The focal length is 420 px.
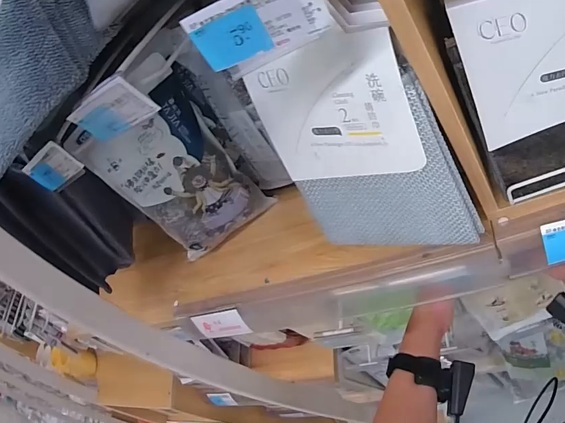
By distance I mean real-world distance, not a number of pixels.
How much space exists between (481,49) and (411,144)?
3.18 inches

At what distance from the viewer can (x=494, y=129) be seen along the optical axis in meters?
0.28

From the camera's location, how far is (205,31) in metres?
0.22

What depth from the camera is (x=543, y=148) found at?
277mm

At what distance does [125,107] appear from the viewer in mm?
271

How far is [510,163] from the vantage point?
0.29 metres

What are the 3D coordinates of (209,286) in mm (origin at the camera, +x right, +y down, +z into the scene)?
(-96, 93, 521)

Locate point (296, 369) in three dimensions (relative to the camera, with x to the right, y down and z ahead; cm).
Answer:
(1.0, 31.3, 80.1)

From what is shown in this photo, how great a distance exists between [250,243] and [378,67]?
1.045ft

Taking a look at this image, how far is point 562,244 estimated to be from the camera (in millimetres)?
287

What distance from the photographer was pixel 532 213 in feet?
1.02

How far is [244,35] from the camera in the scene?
0.713 feet

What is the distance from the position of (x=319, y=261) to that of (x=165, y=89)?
0.24 m

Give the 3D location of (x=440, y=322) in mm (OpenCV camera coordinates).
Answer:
(183, 136, 465)

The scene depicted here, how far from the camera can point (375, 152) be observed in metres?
0.29
